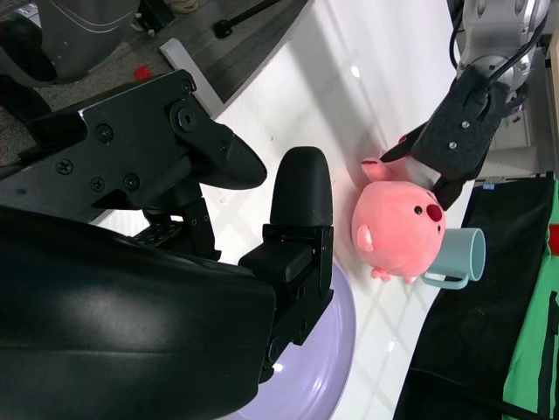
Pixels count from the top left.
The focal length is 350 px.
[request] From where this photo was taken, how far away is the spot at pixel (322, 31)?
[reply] Approx. 16.0 inches.
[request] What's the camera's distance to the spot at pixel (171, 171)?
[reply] Approx. 3.6 inches.
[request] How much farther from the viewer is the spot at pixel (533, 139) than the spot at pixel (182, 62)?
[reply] Approx. 61.6 inches.
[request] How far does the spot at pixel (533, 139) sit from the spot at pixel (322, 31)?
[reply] Approx. 117.0 inches.
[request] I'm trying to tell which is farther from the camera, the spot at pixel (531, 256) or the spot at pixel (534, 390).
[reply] The spot at pixel (531, 256).
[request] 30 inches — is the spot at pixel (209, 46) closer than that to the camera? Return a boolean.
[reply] False
